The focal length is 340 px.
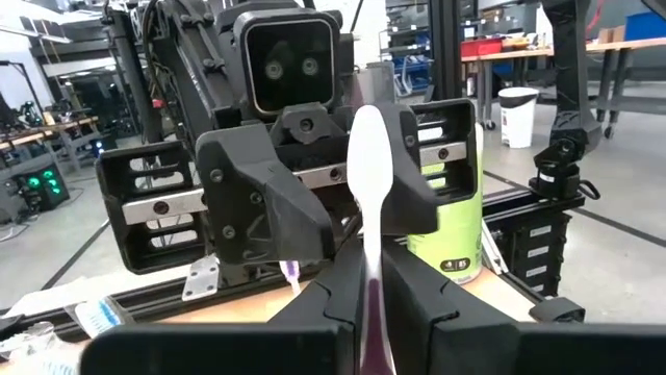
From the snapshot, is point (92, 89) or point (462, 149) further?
point (92, 89)

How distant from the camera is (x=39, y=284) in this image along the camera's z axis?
2.33 m

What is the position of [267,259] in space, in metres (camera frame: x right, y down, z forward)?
(-0.028, 0.028, 0.138)

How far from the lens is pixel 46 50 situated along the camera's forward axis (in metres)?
4.51

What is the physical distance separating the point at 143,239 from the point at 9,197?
495.4 centimetres

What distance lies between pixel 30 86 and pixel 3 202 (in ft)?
5.54

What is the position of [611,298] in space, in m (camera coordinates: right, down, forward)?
(1.274, 0.498, 1.542)

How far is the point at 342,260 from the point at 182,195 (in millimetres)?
101

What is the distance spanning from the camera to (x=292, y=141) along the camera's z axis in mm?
173

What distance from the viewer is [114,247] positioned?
2734mm

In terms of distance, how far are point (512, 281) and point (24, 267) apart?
3.49 m

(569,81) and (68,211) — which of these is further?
(68,211)

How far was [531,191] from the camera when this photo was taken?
2.177ft

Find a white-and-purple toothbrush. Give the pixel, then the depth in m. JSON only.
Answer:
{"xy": [368, 177], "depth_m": 0.107}

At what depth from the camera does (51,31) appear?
4506 mm

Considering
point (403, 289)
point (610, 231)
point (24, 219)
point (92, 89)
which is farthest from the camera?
point (92, 89)

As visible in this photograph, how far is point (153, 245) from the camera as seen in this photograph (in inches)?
6.50

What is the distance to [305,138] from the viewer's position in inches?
6.68
